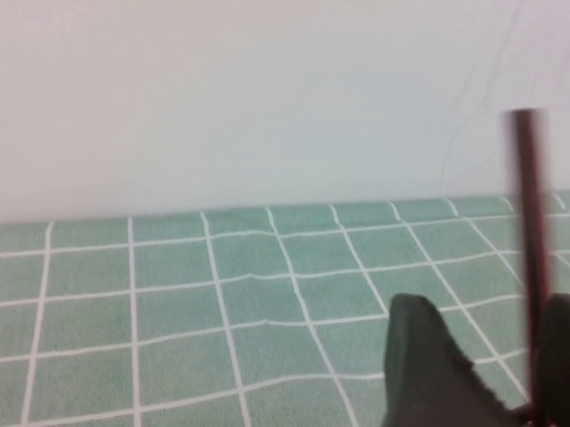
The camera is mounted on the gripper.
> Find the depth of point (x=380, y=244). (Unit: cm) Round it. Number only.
38
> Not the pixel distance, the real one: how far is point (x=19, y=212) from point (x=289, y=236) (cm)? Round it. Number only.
18
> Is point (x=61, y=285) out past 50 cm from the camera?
no
